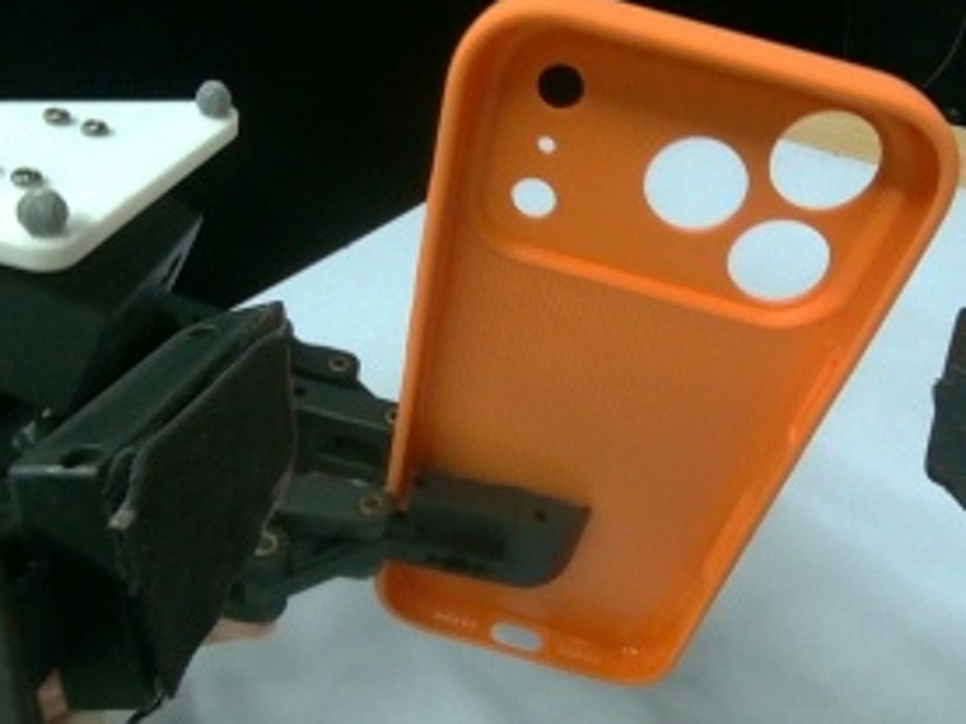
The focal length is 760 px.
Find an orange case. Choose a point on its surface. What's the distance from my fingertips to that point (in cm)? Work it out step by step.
Where the fingertips would meet: pixel (594, 347), depth ≈ 11.2 cm
Orange case: pixel (621, 386), depth ≈ 15.0 cm
Forward = object depth - fingertip depth = 15.0 - 11.2 = 3.8 cm
Right of the fingertips ≈ 0.8 cm
Down from the fingertips ≈ 1.0 cm
Total distance = √(forward² + right² + down²) = √(3.8² + 0.8² + 1.0²) = 4.0 cm
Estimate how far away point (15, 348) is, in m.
0.131
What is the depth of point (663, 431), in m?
0.154
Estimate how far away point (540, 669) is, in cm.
25.4
